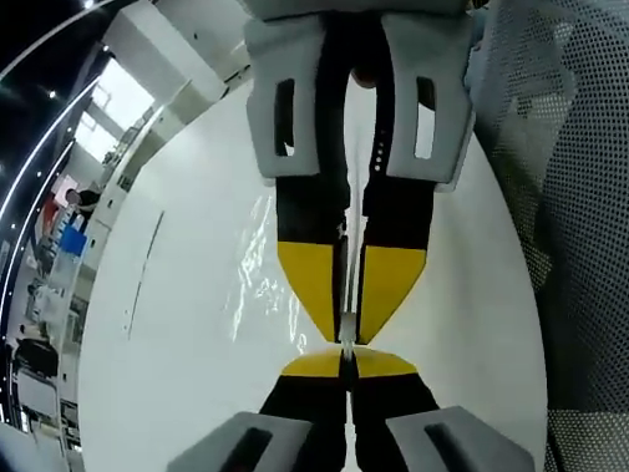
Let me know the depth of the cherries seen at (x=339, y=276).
Cherries not visible.

Is the separation between the white table seen at (x=187, y=336) and the camera under 60 centimetres? True or false?
True.

